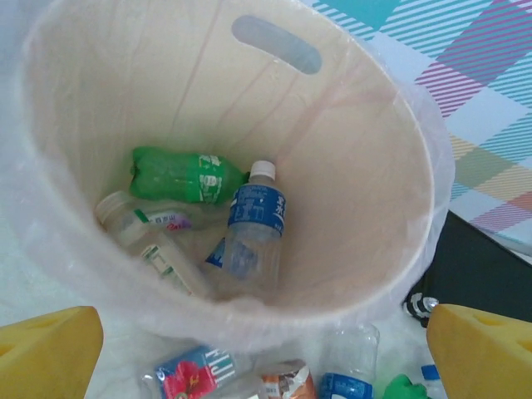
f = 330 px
- the green bottle at (187, 176) left/right of gripper: left
- TCP approach offset of the green bottle at (187, 176) (metres): 0.276
- the bin at (357, 166) side-to-side offset relative to the gripper (metres): 0.091 right
- estimated depth of the bin at (357, 166) (metres): 0.307
